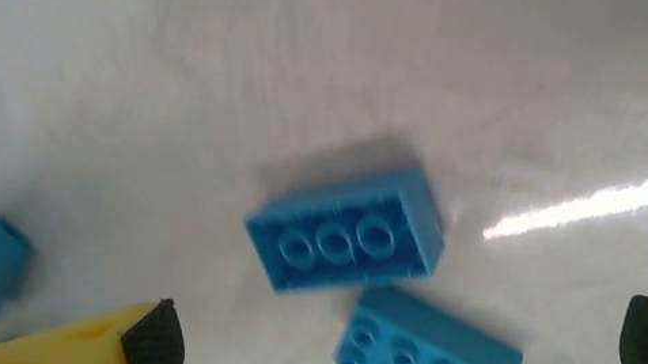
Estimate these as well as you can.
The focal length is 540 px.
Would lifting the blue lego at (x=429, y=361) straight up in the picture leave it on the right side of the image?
yes
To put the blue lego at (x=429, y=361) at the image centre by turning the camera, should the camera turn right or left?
right
